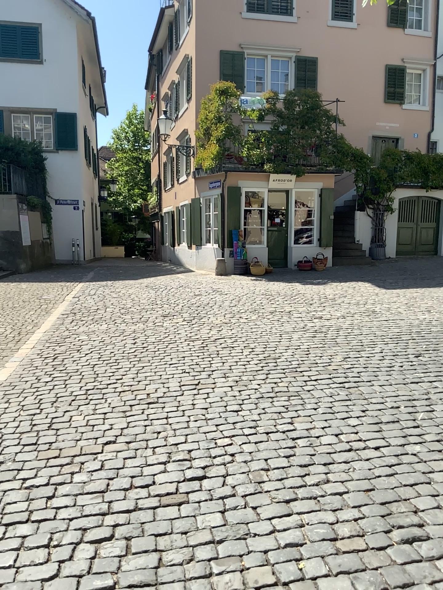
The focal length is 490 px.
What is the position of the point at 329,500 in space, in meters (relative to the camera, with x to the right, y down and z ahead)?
(0.60, 1.16, 2.75)

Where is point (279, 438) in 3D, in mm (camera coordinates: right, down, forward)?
(408, 1041, 3537)

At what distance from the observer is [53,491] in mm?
2939

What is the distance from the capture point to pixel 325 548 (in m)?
2.35

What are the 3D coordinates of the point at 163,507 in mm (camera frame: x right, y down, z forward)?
(-327, 1193, 2744)

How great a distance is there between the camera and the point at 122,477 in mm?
3090

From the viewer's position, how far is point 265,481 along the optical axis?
296cm

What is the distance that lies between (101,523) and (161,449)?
2.90ft

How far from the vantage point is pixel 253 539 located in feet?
8.02

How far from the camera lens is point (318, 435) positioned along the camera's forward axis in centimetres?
356

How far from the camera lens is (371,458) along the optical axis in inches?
126

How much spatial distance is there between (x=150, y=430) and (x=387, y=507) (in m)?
1.84

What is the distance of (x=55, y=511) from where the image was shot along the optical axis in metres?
2.72

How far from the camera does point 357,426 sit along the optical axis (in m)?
3.67
